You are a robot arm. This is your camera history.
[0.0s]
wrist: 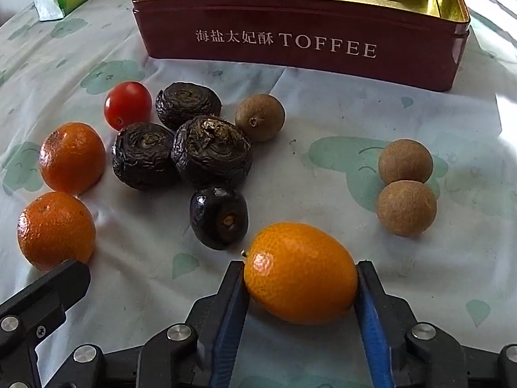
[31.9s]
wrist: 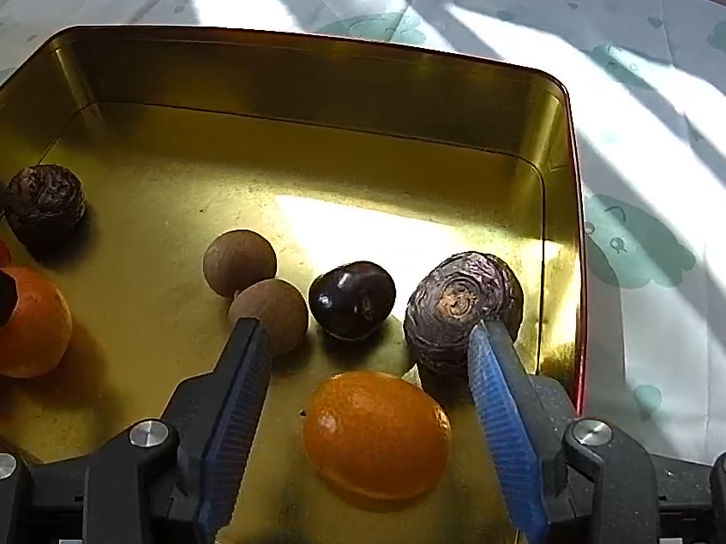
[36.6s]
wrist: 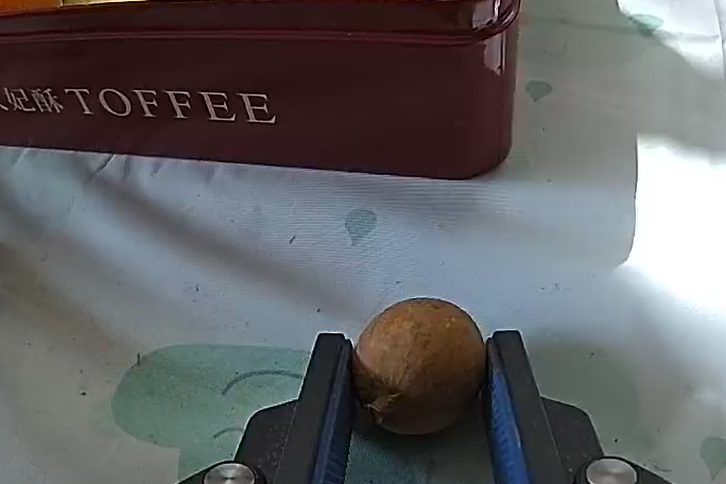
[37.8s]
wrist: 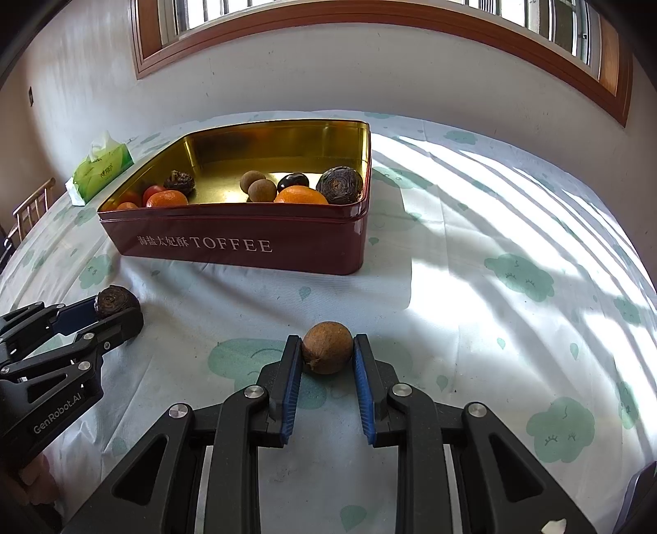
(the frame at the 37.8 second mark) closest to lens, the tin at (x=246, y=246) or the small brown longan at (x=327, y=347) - The small brown longan
